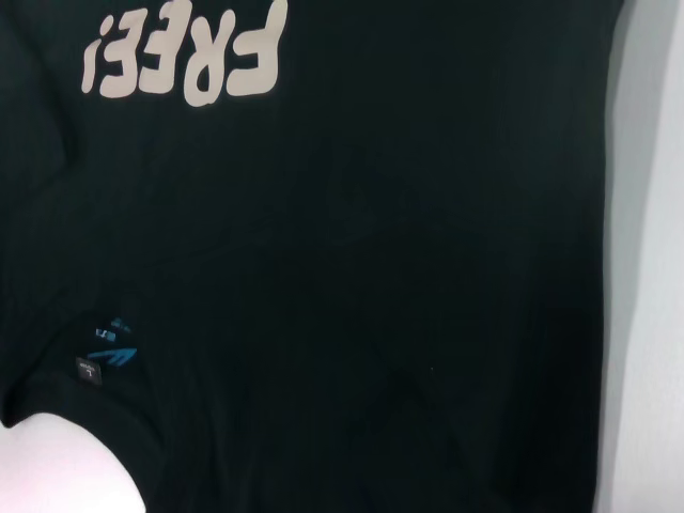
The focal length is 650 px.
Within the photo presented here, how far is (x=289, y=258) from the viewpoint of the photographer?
0.929 feet

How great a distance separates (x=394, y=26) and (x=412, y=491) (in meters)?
0.182

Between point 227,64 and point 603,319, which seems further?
point 227,64

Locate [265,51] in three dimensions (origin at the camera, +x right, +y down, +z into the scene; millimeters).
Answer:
(-40, -100, 314)

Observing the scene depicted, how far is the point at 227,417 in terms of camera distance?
0.948 feet

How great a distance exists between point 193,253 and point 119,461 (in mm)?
113

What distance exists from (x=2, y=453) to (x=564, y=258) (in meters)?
0.362

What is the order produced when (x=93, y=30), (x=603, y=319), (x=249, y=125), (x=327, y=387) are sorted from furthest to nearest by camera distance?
(x=93, y=30) → (x=249, y=125) → (x=327, y=387) → (x=603, y=319)

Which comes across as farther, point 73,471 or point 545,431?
point 73,471

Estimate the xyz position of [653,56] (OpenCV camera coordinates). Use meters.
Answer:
(0.096, -0.064, 0.205)

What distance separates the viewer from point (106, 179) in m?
0.380

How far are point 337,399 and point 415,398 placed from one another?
3.6 centimetres

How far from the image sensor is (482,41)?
0.242 metres

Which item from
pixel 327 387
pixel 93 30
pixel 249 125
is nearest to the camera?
pixel 327 387

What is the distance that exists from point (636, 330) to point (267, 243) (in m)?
0.159

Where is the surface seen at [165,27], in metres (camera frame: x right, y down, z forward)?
(-0.103, -0.131, 0.369)

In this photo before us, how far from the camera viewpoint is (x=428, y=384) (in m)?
0.233

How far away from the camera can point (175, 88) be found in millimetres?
354

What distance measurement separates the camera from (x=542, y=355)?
210 millimetres

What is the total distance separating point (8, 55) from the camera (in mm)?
457

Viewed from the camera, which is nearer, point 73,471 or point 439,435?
point 439,435

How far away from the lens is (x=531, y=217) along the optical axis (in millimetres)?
219

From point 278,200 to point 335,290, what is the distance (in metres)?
0.055
